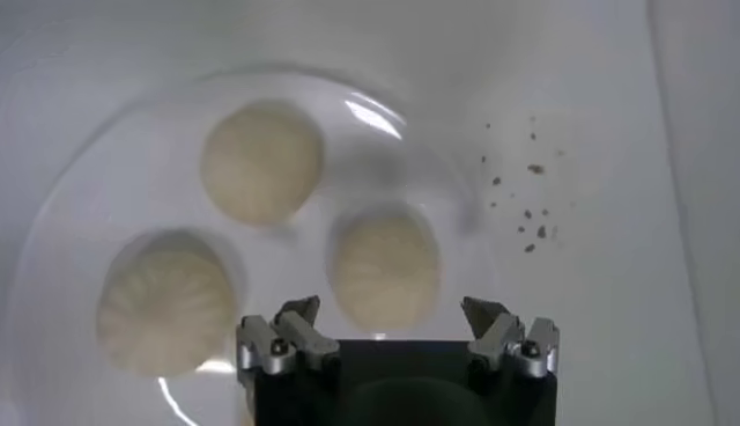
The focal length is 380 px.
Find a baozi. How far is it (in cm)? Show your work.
Pixel: (384, 270)
Endpoints: (385, 218), (385, 330)
Size in pixels = 330 - 218 = 112 px
True size ≈ 8.5 cm
Distance = focal length * true size / size in pixels = 380 * 8.5 / 112 = 28.8 cm
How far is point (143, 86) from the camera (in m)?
0.273
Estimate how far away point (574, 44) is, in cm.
32.4
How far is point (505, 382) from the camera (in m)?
0.144
